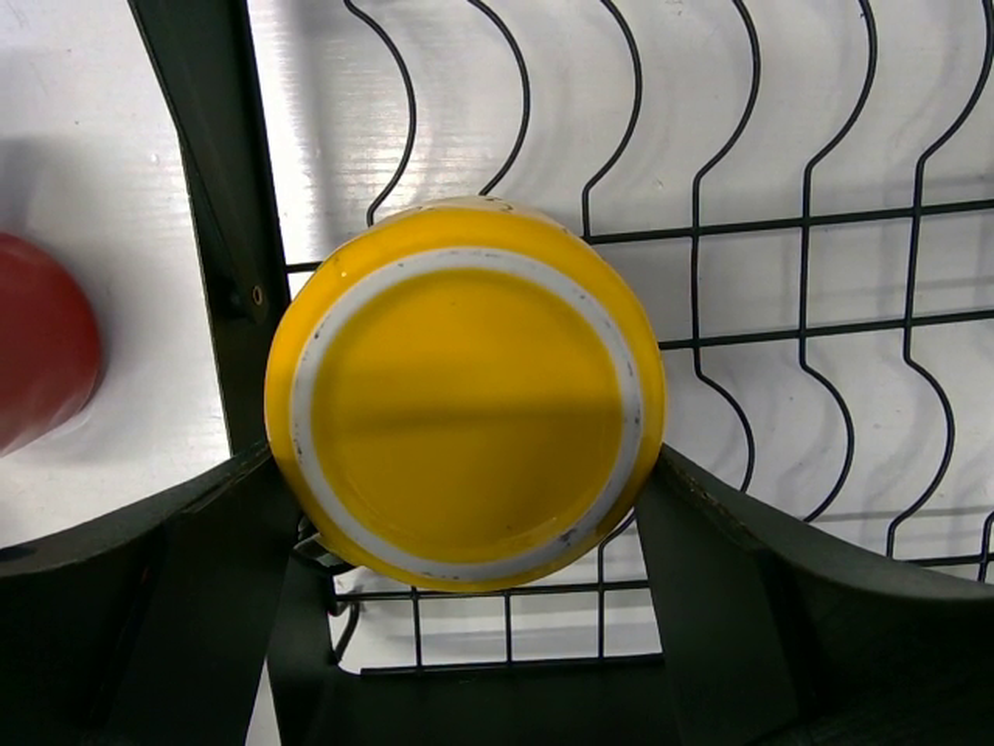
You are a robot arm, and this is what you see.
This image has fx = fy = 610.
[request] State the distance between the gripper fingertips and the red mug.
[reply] Roughly 16.3cm
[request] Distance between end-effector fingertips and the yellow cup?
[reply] Roughly 3.1cm
